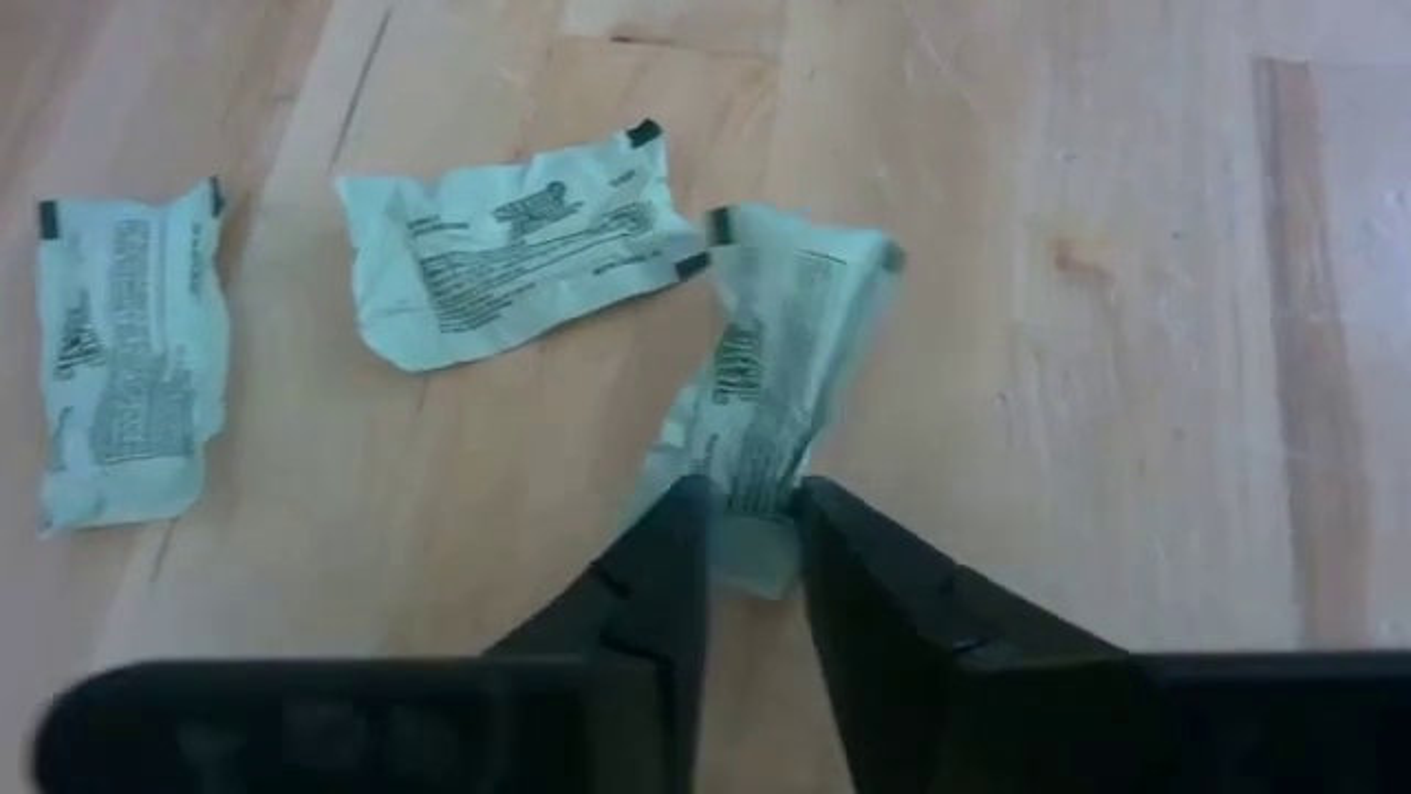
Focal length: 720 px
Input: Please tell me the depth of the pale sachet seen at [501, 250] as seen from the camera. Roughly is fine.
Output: 0.12 metres
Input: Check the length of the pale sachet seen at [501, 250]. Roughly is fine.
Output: 0.05 metres
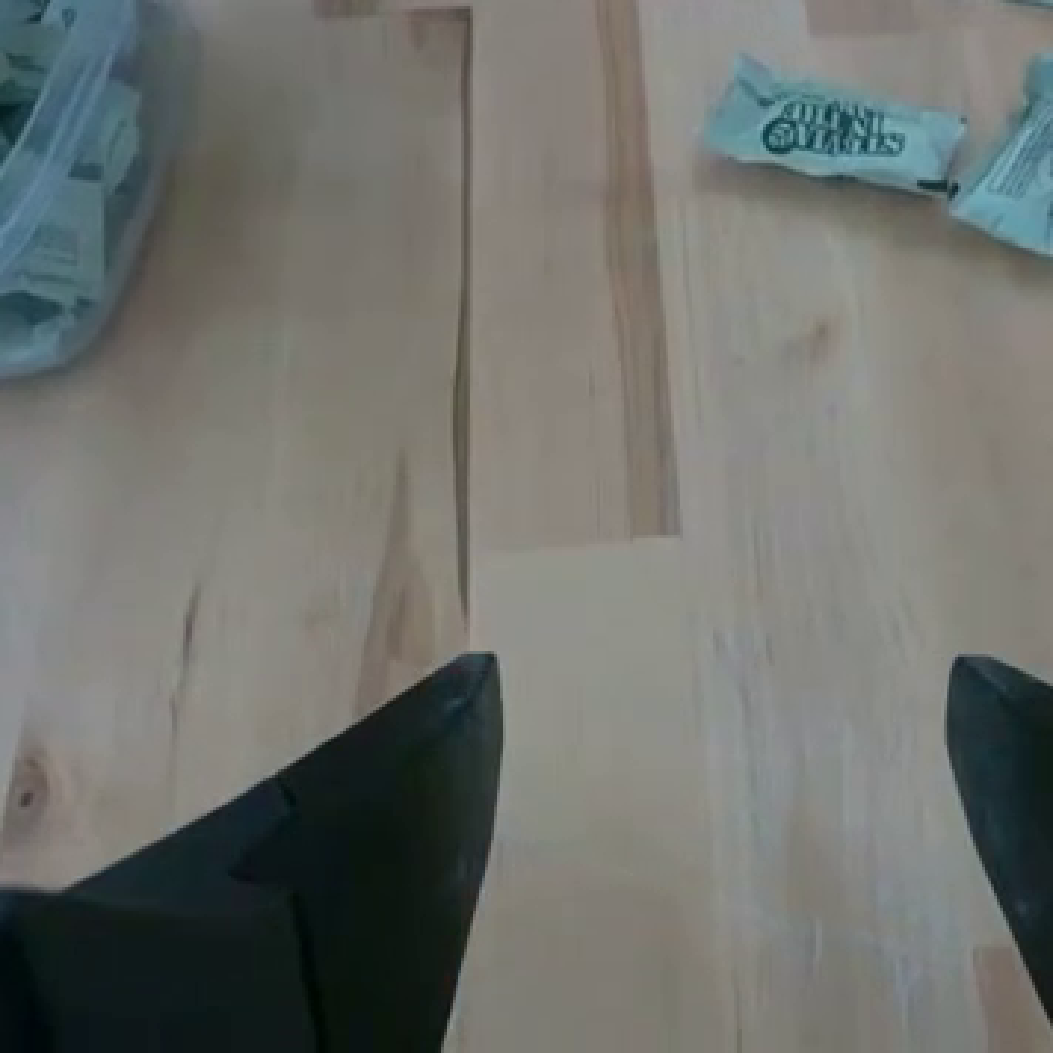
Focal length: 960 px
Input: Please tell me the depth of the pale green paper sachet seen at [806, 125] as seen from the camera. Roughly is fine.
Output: 0.22 metres
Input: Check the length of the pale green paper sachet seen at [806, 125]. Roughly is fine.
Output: 0.06 metres
